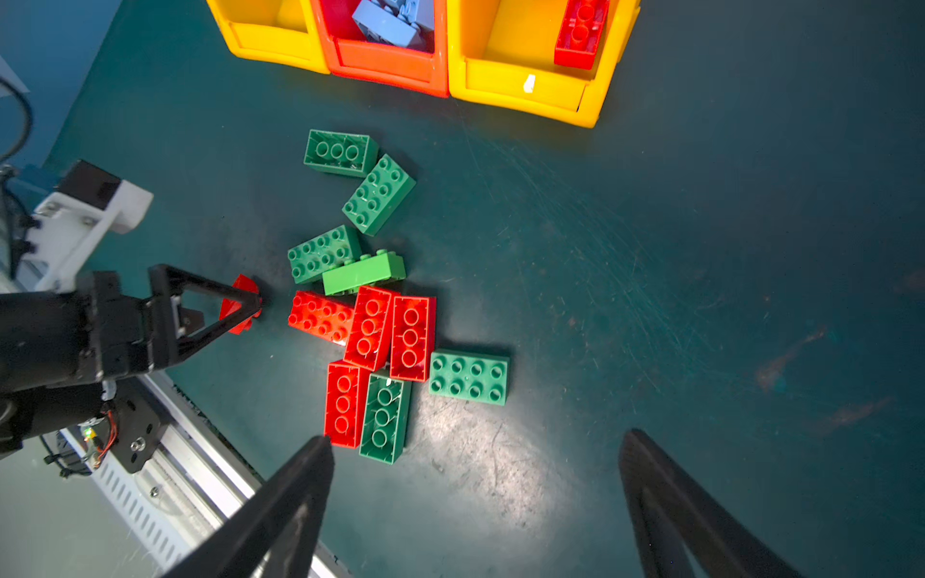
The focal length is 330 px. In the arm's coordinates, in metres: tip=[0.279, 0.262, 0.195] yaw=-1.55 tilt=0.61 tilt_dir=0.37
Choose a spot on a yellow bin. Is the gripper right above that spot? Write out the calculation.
Yellow bin: at (502, 34)
Where the gripper would land: (509, 359)
Error right in the picture ≈ 0.000 m
Error up in the picture ≈ 0.262 m
Picture right, in the arm's axes = (cos(yaw), sin(yaw)) = (cos(-1.55), sin(-1.55)) = (0.021, -1.000)
Picture up, in the arm's axes = (-sin(yaw), cos(yaw)) = (1.000, 0.021)
Move = error right × picture right + error up × picture up = 0.000 × (0.021, -1.000) + 0.262 × (1.000, 0.021) = (0.262, 0.006) m
Target = tip + move = (0.279, 0.262) + (0.262, 0.006) = (0.541, 0.268) m
Length of the move = √(0.262² + 0.006²) = 0.262 m
Lined up (within 0.02 m)? 0.262 ≥ 0.02, so no
